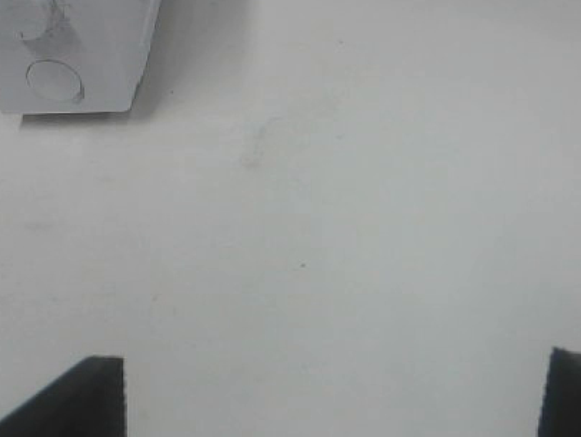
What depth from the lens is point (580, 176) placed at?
18.94 inches

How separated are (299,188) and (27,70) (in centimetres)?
19.9

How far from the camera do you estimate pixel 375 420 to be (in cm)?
37.1

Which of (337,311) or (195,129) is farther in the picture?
(195,129)

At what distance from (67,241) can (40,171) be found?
72 mm

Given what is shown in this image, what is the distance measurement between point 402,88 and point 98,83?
226 millimetres

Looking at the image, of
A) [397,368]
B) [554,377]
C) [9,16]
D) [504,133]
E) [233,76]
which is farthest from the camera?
[233,76]

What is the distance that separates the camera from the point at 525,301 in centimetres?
41.5

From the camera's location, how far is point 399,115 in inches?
21.00

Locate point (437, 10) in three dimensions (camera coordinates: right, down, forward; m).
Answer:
(0.129, -0.183, 0.624)

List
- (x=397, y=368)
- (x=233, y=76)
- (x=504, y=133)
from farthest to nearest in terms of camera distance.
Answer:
(x=233, y=76) → (x=504, y=133) → (x=397, y=368)

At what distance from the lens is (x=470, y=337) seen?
1.318ft

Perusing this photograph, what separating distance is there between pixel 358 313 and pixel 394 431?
0.248ft

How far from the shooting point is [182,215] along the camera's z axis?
1.565ft

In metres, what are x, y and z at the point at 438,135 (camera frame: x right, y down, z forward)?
(0.108, -0.061, 0.517)

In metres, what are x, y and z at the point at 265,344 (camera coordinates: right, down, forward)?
(-0.014, 0.072, 0.407)

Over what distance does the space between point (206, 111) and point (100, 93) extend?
78mm

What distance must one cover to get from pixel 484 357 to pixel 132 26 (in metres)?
0.337

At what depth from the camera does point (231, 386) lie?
0.391 meters

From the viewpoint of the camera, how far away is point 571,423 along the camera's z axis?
10.6 centimetres

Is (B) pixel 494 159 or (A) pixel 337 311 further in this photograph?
(B) pixel 494 159

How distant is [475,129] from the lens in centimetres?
51.9

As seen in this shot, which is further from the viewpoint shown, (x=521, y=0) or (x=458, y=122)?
(x=521, y=0)
